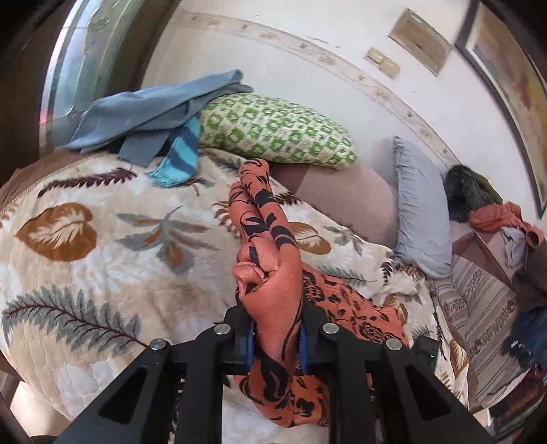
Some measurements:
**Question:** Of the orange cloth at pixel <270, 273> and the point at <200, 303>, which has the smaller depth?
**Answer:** The orange cloth at pixel <270, 273> sits closer.

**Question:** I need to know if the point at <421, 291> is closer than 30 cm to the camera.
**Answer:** nope

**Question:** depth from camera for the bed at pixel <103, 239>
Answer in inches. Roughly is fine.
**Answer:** Somewhere near 9 in.

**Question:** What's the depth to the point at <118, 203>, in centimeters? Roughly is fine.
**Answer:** It's about 29 cm away.

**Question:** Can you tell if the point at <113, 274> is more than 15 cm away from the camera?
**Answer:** yep

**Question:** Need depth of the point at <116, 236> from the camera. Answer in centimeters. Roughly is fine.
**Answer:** Estimated at 24 cm.

